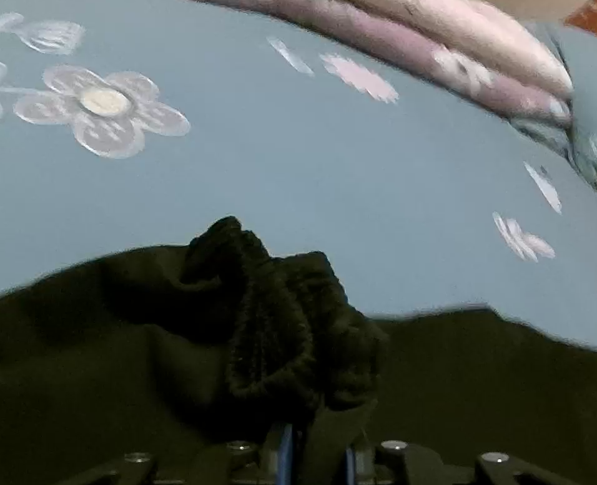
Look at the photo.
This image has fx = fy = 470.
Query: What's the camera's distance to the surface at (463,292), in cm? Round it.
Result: 42 cm
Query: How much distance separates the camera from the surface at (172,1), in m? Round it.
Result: 0.73 m
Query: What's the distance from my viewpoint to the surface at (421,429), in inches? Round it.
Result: 11 in
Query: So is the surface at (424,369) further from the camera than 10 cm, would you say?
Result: yes
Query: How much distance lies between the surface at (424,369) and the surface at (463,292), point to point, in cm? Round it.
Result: 14 cm
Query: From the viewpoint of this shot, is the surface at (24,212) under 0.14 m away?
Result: no
